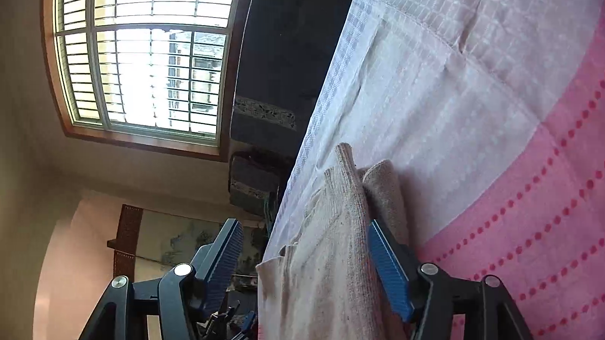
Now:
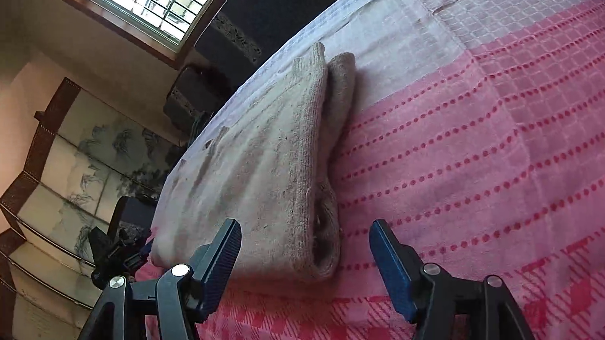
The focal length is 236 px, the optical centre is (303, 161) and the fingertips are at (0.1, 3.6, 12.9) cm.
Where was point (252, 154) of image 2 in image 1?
[323, 304]
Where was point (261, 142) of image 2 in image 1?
[328, 292]
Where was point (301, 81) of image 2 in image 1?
[342, 217]
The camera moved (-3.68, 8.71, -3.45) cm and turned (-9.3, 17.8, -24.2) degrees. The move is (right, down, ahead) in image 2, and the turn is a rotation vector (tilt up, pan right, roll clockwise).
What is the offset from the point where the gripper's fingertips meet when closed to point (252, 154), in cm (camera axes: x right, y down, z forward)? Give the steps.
Match in image 1: (323, 304)
Lens distortion: too large to triangulate
Estimated depth ≈ 20.7 cm
Right of the camera = (x − centre x) × depth ÷ focal length = (252 − 303) × 20.7 ÷ 236 = -4.5 cm
Down from the camera = (y − centre y) × depth ÷ focal length = (154 − 161) × 20.7 ÷ 236 = -0.6 cm
From the fingertips = (right, down, depth) − fingertips = (-4.5, -0.6, 20.7) − (0.1, 3.6, 12.9) = (-4.6, -4.2, 7.8) cm
Is that point where the fingertips would close? no
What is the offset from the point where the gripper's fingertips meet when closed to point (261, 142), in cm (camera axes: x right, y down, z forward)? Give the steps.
Match in image 1: (328, 292)
Lens distortion: too large to triangulate
Estimated depth ≈ 20.6 cm
Right of the camera = (x − centre x) × depth ÷ focal length = (261 − 303) × 20.6 ÷ 236 = -3.7 cm
Down from the camera = (y − centre y) × depth ÷ focal length = (142 − 161) × 20.6 ÷ 236 = -1.7 cm
From the fingertips = (right, down, depth) − fingertips = (-3.7, -1.7, 20.6) − (0.1, 3.6, 12.9) = (-3.8, -5.3, 7.7) cm
Is that point where the fingertips would close? no
